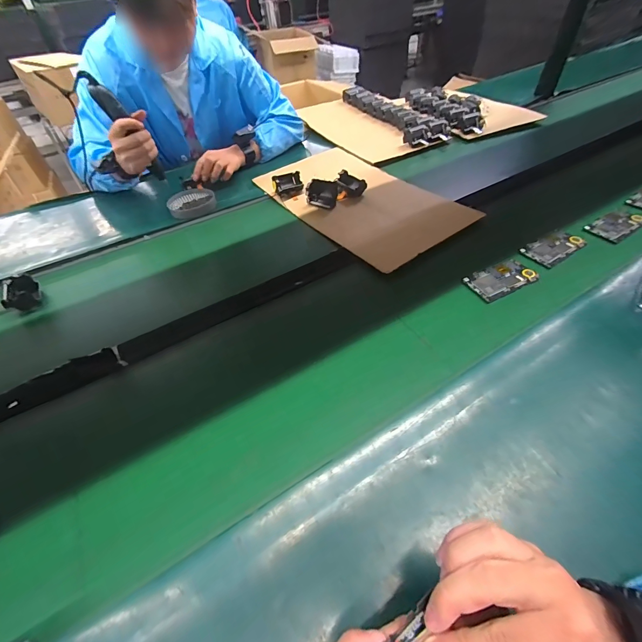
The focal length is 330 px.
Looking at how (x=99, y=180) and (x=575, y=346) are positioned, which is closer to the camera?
(x=575, y=346)

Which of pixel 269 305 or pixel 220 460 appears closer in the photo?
pixel 220 460

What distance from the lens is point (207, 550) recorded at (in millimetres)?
339

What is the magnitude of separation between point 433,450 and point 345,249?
1.320 ft

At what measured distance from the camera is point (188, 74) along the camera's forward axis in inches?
34.41

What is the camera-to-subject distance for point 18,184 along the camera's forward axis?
1952mm

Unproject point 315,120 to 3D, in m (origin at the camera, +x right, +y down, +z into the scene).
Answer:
(-0.019, -0.730, 1.204)

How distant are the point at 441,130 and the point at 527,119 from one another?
0.30m

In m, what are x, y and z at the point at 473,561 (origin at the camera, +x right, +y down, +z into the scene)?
(0.100, 0.158, 0.218)

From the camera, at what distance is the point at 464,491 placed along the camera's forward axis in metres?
0.37

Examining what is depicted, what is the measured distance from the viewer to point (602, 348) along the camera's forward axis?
0.48 meters

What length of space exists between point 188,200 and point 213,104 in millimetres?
354

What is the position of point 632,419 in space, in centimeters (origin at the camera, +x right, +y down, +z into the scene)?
(39.3, 12.5, 41.8)

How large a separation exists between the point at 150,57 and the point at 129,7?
10.2 cm

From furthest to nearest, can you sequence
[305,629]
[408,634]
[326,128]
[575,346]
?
[326,128], [575,346], [305,629], [408,634]

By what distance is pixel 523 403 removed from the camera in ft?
1.42

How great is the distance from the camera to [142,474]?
413mm

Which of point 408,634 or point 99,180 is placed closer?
point 408,634

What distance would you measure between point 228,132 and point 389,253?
717mm

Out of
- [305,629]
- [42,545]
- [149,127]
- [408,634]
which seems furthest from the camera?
[149,127]

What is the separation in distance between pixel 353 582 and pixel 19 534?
37.5 centimetres

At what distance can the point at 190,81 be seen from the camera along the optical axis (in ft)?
2.91

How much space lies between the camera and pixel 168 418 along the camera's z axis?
574 millimetres
